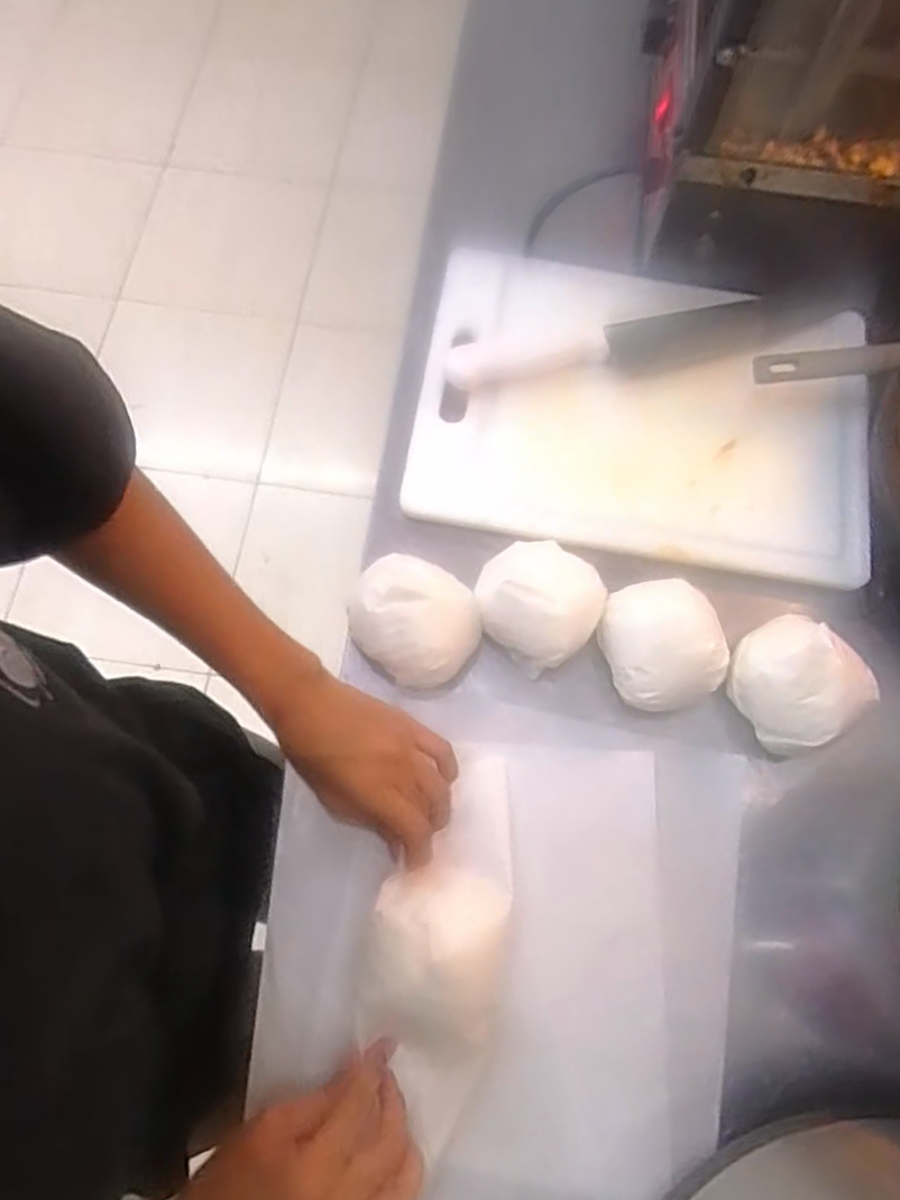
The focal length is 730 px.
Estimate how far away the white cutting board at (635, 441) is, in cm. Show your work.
Opposite edges: (421, 380), (867, 455)
Real size ~ 34.0 cm
Apparent size = sqrt((867 - 421)**2 + (455 - 380)**2) = 452 px
Depth = focal length * real size / apparent size = 730 * 34.0 / 452 = 54.9 cm
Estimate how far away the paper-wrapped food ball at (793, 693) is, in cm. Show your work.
Opposite edges: (759, 626), (835, 740)
Real size ~ 9.2 cm
Apparent size = sqrt((835 - 759)**2 + (740 - 626)**2) = 137 px
Depth = focal length * real size / apparent size = 730 * 9.2 / 137 = 49.0 cm
